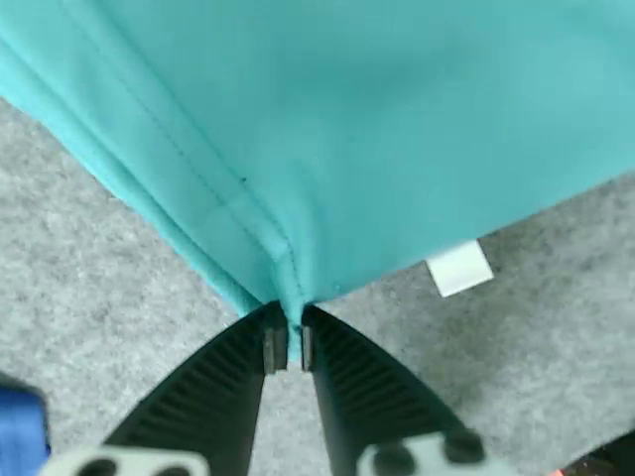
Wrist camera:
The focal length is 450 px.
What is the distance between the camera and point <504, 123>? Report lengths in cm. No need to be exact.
I'd say 13 cm.
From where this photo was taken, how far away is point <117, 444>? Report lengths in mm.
I'd say 77 mm.
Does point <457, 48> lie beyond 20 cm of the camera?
no
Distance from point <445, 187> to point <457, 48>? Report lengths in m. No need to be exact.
approx 0.04 m
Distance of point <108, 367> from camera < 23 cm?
yes
